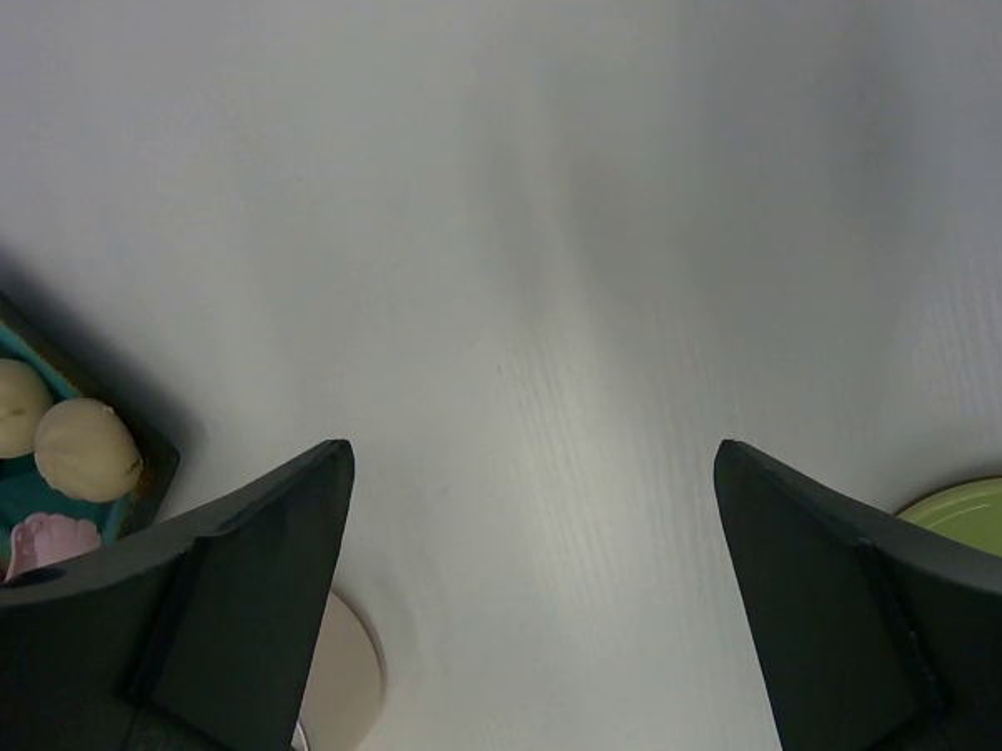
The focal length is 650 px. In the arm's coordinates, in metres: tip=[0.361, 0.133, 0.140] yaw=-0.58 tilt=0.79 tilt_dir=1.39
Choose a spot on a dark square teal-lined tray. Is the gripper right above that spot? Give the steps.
Dark square teal-lined tray: at (24, 490)
Where the gripper would land: (650, 371)
Error right in the picture ≈ -0.403 m
Error up in the picture ≈ -0.097 m
Picture right, in the arm's axes = (cos(yaw), sin(yaw)) = (cos(-0.58), sin(-0.58)) = (0.836, -0.548)
Picture up, in the arm's axes = (-sin(yaw), cos(yaw)) = (0.548, 0.836)
Move = error right * picture right + error up * picture up = -0.403 * (0.836, -0.548) + (-0.097) * (0.548, 0.836) = (-0.390, 0.140) m
Target = tip + move = (0.361, 0.133) + (-0.390, 0.140) = (-0.029, 0.273) m
Distance to move = sqrt((-0.390)^2 + 0.140^2) = 0.414 m
Lined up (within 0.02 m)? 0.414 >= 0.02, so no
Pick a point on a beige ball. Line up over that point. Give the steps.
Beige ball: at (87, 452)
Where the gripper would land: (650, 371)
Error right in the picture ≈ -0.284 m
Error up in the picture ≈ -0.050 m
Picture right, in the arm's axes = (cos(yaw), sin(yaw)) = (cos(-0.58), sin(-0.58)) = (0.836, -0.548)
Picture up, in the arm's axes = (-sin(yaw), cos(yaw)) = (0.548, 0.836)
Move = error right * picture right + error up * picture up = -0.284 * (0.836, -0.548) + (-0.050) * (0.548, 0.836) = (-0.265, 0.114) m
Target = tip + move = (0.361, 0.133) + (-0.265, 0.114) = (0.096, 0.247) m
Distance to move = sqrt((-0.265)^2 + 0.114^2) = 0.288 m
Already lined up (within 0.02 m)? 0.288 >= 0.02, so no
